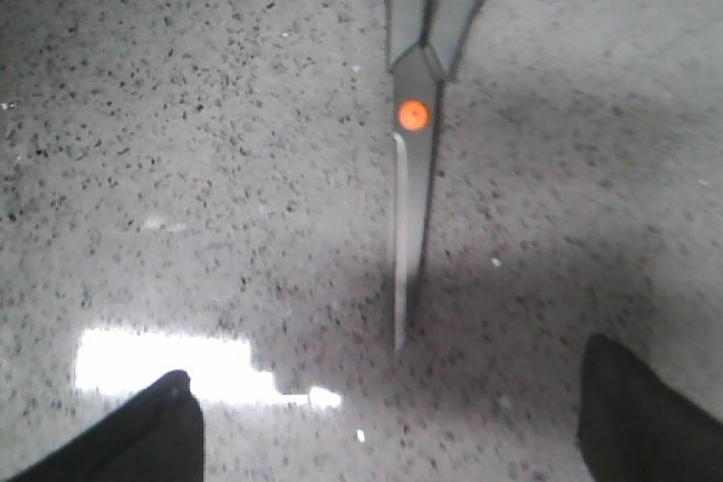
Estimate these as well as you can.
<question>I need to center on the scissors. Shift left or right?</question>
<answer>Right</answer>
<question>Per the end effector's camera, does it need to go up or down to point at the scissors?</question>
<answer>Up</answer>
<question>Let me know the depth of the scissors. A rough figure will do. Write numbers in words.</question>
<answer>Twenty-one centimetres</answer>
